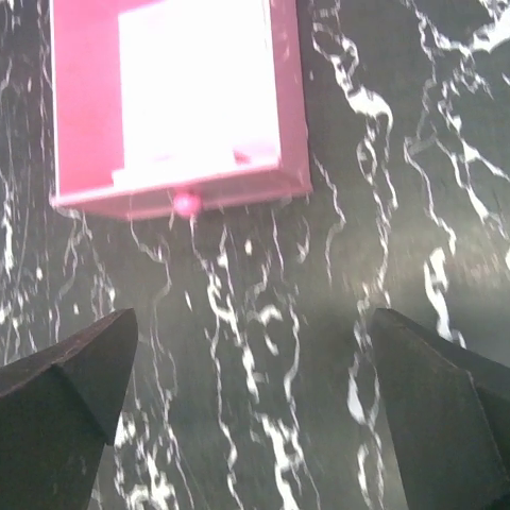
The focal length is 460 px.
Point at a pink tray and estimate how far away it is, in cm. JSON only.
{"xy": [177, 69], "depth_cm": 34.1}
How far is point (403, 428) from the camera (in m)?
0.115
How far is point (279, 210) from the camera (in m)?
0.313
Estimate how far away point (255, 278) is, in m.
0.317
